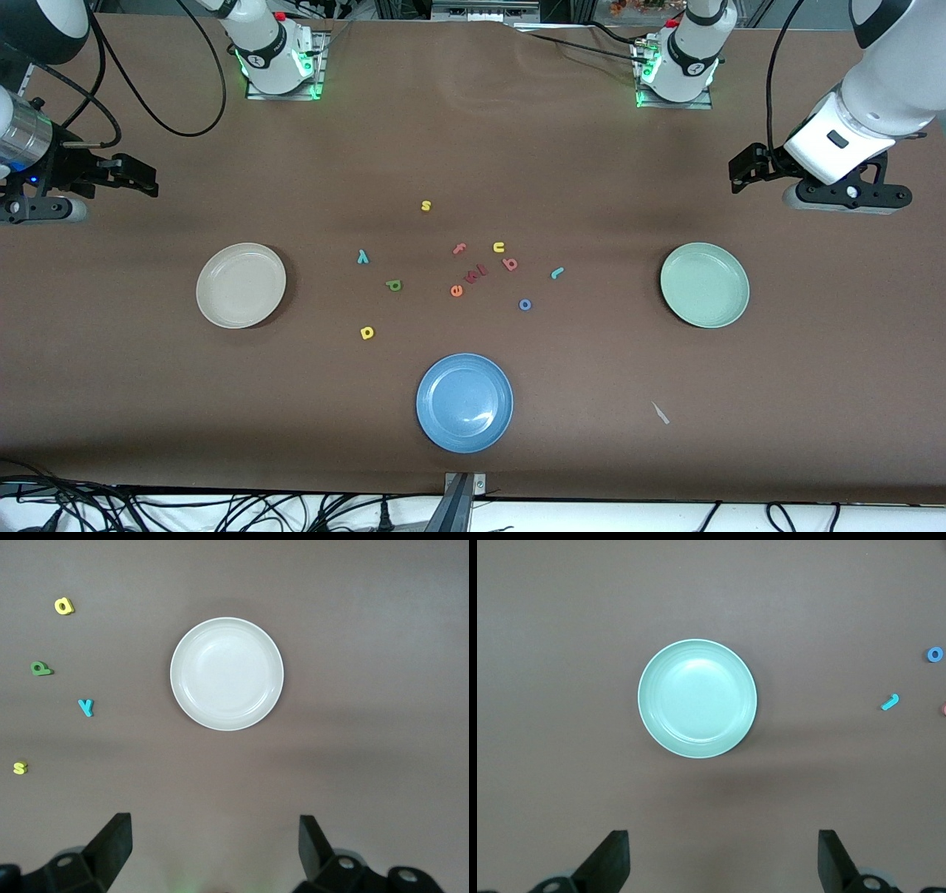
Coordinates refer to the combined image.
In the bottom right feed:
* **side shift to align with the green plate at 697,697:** 7.1 centimetres left
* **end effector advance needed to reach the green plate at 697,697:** 38.9 centimetres
